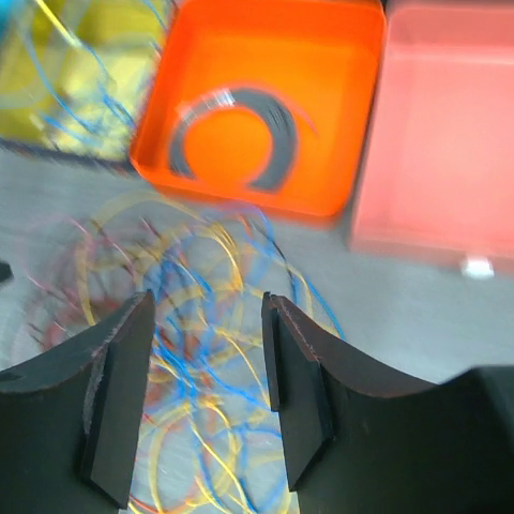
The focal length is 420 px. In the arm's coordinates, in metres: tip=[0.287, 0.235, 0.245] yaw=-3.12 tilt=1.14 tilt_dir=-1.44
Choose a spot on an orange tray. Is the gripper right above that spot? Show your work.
Orange tray: pixel (308, 53)
Where the gripper would land: (274, 342)
Error right in the picture ≈ 0.043 m
Error up in the picture ≈ 0.274 m
Picture right, in the arm's axes = (cos(yaw), sin(yaw)) = (cos(-3.12), sin(-3.12)) = (-1.000, -0.022)
Picture up, in the arm's axes = (-sin(yaw), cos(yaw)) = (0.022, -1.000)
Move = error right × picture right + error up × picture up = 0.043 × (-1.000, -0.022) + 0.274 × (0.022, -1.000) = (-0.037, -0.275) m
Goal = tip + move = (0.287, 0.235) + (-0.037, -0.275) = (0.250, -0.040) m
Distance to move = √((-0.037)² + (-0.275)²) = 0.277 m
Lined up (within 0.02 m)? 0.277 ≥ 0.02, so no
